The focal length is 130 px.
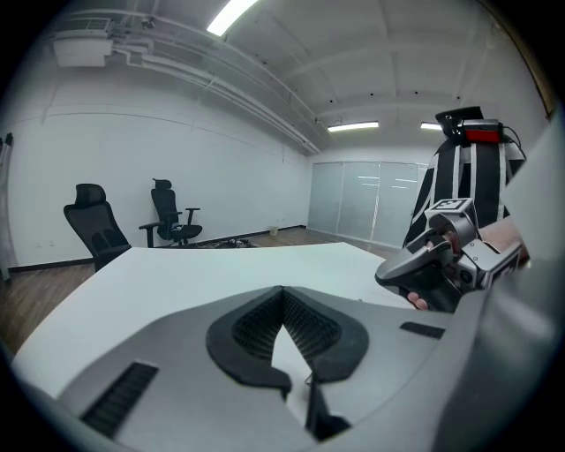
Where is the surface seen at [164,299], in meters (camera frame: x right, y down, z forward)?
(-0.209, 0.136, 0.176)

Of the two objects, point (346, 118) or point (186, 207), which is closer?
point (186, 207)

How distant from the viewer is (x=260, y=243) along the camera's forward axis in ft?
9.120

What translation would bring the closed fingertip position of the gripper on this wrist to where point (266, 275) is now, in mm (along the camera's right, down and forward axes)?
(-43, 71, 199)

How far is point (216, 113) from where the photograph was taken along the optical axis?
1.878m

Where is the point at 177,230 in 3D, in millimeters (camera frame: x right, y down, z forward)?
(-1382, 83, 1520)

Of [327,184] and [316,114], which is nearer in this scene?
[316,114]

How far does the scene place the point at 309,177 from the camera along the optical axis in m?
4.498

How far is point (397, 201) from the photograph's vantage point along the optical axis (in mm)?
2924

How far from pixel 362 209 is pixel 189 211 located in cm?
422.7

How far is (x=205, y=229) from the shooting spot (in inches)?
88.37

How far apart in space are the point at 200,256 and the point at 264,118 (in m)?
3.033

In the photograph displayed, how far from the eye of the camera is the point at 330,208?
4.155m

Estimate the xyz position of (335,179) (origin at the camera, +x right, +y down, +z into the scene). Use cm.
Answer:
(174.5, -142.7, 393.1)

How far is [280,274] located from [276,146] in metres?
3.605

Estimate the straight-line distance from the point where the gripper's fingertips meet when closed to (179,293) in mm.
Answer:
234

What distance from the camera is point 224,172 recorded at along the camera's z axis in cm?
231.6

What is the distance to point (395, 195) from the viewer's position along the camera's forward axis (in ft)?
9.674

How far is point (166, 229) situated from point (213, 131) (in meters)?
1.835

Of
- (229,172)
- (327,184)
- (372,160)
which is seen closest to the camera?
(229,172)

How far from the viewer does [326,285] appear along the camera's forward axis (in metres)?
0.293

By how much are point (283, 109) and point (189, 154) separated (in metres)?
2.605

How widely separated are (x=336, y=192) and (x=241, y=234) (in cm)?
310.3

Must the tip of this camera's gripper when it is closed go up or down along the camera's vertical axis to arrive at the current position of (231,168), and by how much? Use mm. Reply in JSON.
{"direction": "up", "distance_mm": 1157}

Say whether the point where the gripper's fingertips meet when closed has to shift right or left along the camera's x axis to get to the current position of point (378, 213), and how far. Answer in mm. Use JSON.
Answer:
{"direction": "right", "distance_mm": 2750}

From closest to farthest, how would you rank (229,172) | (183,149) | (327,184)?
(183,149) → (229,172) → (327,184)

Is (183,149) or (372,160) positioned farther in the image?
(372,160)
